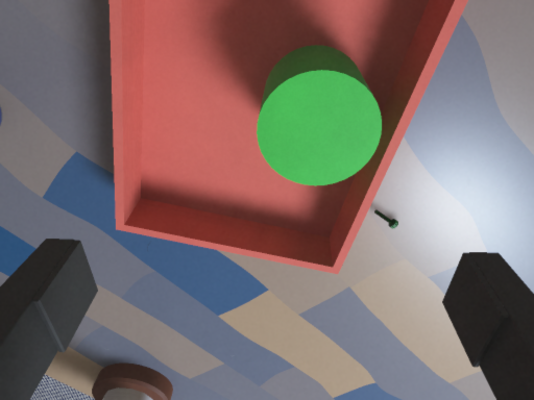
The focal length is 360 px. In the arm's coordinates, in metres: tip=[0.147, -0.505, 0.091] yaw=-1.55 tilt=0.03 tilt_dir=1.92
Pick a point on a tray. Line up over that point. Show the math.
Tray: pixel (213, 106)
Spot straight below the gripper: (280, 126)
Offset right in the image ~ -0.044 m
Offset up in the image ~ -0.011 m, after correcting for the viewing angle (in raw pixels, the point is above the landing spot)
Image right, in the arm's axes = (cos(yaw), sin(yaw)) = (cos(-1.55), sin(-1.55)) = (0.021, -1.000)
Image up, in the arm's axes = (-sin(yaw), cos(yaw)) = (1.000, 0.021)
Move = offset right * image right + offset up * image up = -0.044 * (0.021, -1.000) + (-0.011) * (1.000, 0.021) = (-0.012, 0.044) m
New position = tip + move = (0.147, -0.505) + (-0.012, 0.044) = (0.135, -0.461) m
Length of the move = sqrt((-0.012)**2 + 0.044**2) = 0.046 m
Lined up before the move (within 0.02 m)? 0.046 >= 0.02, so no
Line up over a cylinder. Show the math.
Cylinder: pixel (317, 117)
Spot straight below the gripper: (280, 126)
Offset right in the image ~ 0.018 m
Offset up in the image ~ 0.005 m
Image right, in the arm's axes = (cos(yaw), sin(yaw)) = (cos(-1.55), sin(-1.55)) = (0.021, -1.000)
Image up, in the arm's axes = (-sin(yaw), cos(yaw)) = (1.000, 0.021)
Move = offset right * image right + offset up * image up = 0.018 * (0.021, -1.000) + 0.005 * (1.000, 0.021) = (0.005, -0.018) m
New position = tip + move = (0.147, -0.505) + (0.005, -0.018) = (0.152, -0.523) m
Length of the move = sqrt(0.005**2 + (-0.018)**2) = 0.019 m
Lined up before the move (within 0.02 m)? 0.019 < 0.02, so yes
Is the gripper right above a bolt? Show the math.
Bolt: pixel (391, 222)
Spot straight below the gripper: (280, 126)
Offset right in the image ~ 0.085 m
Offset up in the image ~ -0.096 m
Image right, in the arm's axes = (cos(yaw), sin(yaw)) = (cos(-1.55), sin(-1.55)) = (0.021, -1.000)
Image up, in the arm's axes = (-sin(yaw), cos(yaw)) = (1.000, 0.021)
Move = offset right * image right + offset up * image up = 0.085 * (0.021, -1.000) + (-0.096) * (1.000, 0.021) = (-0.094, -0.087) m
New position = tip + move = (0.147, -0.505) + (-0.094, -0.087) = (0.053, -0.592) m
Length of the move = sqrt((-0.094)**2 + (-0.087)**2) = 0.128 m
Lined up (within 0.02 m)? 0.128 >= 0.02, so no
